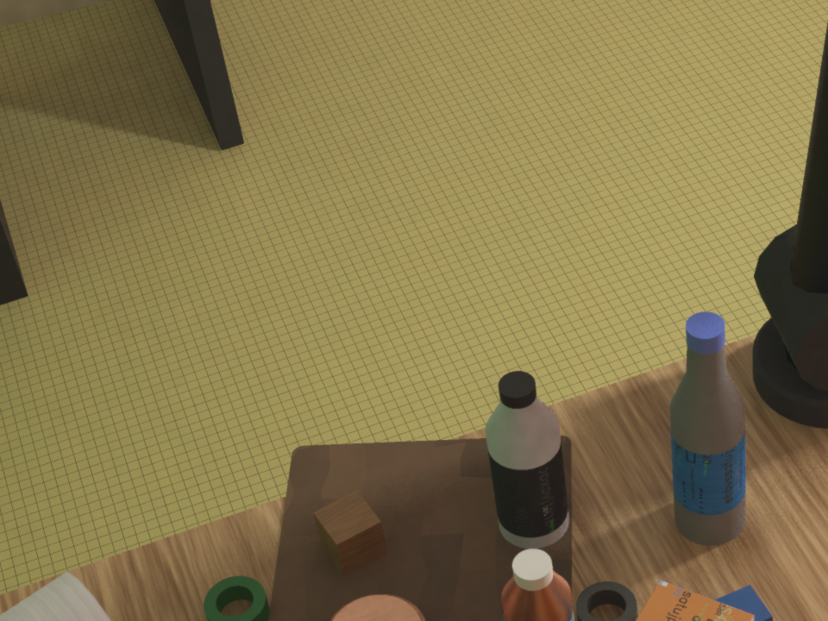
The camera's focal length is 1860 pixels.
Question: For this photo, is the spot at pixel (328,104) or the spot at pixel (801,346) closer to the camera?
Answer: The spot at pixel (801,346).

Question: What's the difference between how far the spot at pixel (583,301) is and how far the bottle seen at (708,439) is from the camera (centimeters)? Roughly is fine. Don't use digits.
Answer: One hundred forty-one centimetres.

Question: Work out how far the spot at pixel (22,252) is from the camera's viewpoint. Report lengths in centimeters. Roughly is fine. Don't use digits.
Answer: Three hundred fourteen centimetres.

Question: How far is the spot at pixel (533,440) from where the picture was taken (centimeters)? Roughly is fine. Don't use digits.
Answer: One hundred fifty centimetres.

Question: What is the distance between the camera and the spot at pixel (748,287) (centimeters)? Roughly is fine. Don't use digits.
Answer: Two hundred eighty-six centimetres.

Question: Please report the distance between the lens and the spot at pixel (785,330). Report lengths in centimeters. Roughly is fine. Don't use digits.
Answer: One hundred sixty centimetres.

